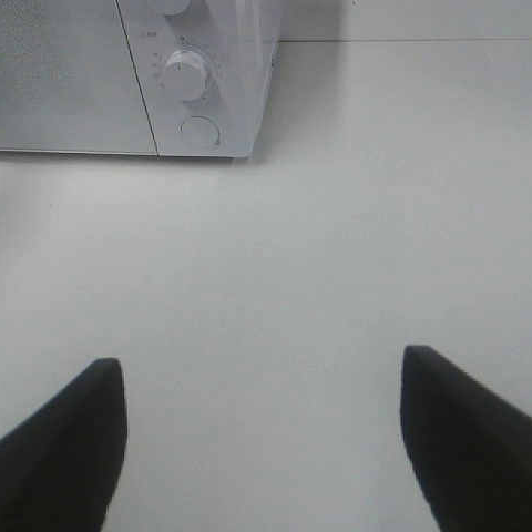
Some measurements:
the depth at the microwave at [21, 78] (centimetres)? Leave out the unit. 48.1
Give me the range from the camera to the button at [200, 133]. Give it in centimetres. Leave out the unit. 50.1
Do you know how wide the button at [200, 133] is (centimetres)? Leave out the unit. 3.4
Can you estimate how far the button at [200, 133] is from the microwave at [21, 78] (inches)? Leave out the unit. 6.2
